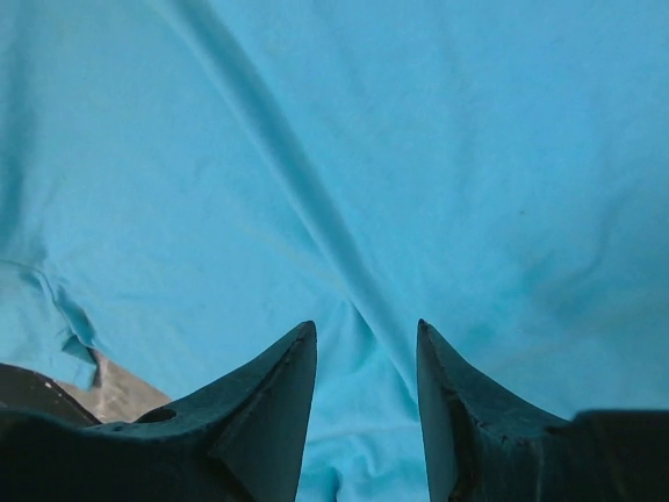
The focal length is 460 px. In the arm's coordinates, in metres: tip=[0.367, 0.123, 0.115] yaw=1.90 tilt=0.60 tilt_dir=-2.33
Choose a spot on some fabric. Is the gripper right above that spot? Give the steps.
Fabric: at (512, 173)
Going straight down, the gripper lands at: (431, 248)
Gap right in the image ≈ 0.038 m
Gap up in the image ≈ 0.041 m
Image right, in the arm's axes = (cos(yaw), sin(yaw)) = (cos(1.90), sin(1.90)) = (-0.323, 0.946)
Image up, in the arm's axes = (-sin(yaw), cos(yaw)) = (-0.946, -0.323)
Move = gap right × image right + gap up × image up = 0.038 × (-0.323, 0.946) + 0.041 × (-0.946, -0.323) = (-0.051, 0.023) m
Goal = tip + move = (0.367, 0.123) + (-0.051, 0.023) = (0.316, 0.146) m
Length of the move = √((-0.051)² + 0.023²) = 0.056 m
Lined up (within 0.02 m)? 0.056 ≥ 0.02, so no
